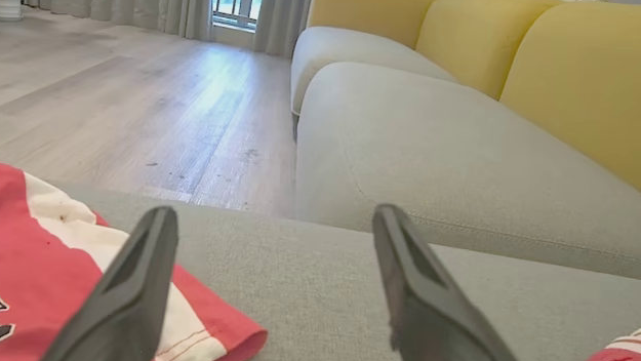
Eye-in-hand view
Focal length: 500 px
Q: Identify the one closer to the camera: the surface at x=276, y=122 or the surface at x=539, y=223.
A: The surface at x=539, y=223.
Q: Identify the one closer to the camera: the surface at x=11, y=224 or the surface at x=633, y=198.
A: The surface at x=11, y=224.
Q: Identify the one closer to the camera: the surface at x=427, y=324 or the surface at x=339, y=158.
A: The surface at x=427, y=324.
